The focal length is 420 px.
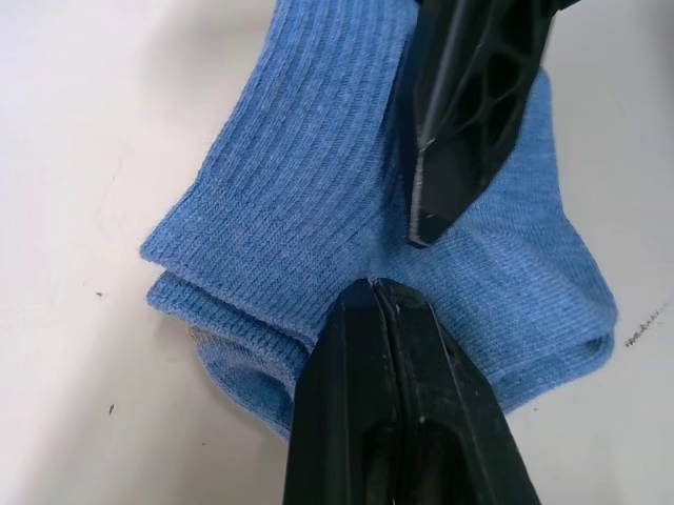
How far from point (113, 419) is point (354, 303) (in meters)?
0.066

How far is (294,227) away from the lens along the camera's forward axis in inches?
3.57

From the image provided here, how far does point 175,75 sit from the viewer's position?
0.491ft

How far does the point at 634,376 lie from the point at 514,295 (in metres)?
0.040

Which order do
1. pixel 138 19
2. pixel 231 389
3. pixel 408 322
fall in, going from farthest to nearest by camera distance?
pixel 138 19, pixel 231 389, pixel 408 322

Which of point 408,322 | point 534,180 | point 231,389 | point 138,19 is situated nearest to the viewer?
point 408,322

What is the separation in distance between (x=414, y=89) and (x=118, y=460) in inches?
4.11

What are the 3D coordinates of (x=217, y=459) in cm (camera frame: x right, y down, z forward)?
(-2.7, 4.8, 9.4)

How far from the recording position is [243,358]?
0.089 m

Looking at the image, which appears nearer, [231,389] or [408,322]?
[408,322]

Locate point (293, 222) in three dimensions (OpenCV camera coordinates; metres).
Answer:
(-0.010, -0.006, 0.091)

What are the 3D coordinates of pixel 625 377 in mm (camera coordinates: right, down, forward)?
(71, 32, 102)

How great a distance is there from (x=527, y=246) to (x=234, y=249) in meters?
0.070

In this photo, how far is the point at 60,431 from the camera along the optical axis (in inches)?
3.79

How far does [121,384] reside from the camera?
101mm

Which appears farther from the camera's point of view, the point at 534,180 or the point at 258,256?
the point at 534,180

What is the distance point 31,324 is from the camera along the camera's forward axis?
0.107 m

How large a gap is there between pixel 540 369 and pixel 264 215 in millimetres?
69

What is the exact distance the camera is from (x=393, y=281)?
93 millimetres

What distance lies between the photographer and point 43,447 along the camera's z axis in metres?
0.095

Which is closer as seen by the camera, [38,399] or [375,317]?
[375,317]

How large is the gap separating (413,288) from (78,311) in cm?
8.7

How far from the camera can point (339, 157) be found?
0.093 m
